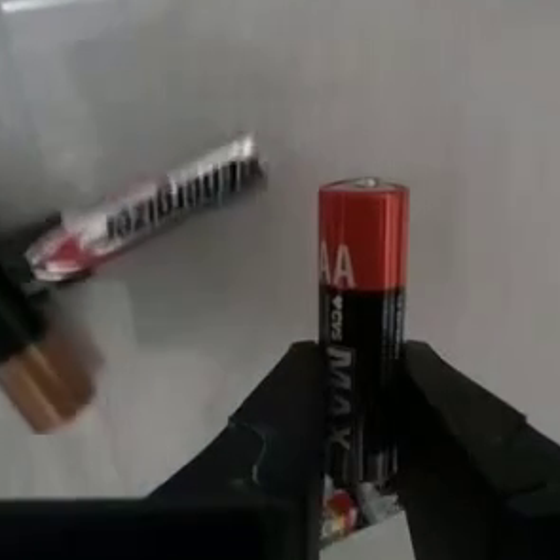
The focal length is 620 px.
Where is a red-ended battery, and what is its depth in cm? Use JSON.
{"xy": [361, 204], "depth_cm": 8.5}
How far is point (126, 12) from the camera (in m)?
0.111
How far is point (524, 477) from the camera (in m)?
0.062
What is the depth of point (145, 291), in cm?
12.4
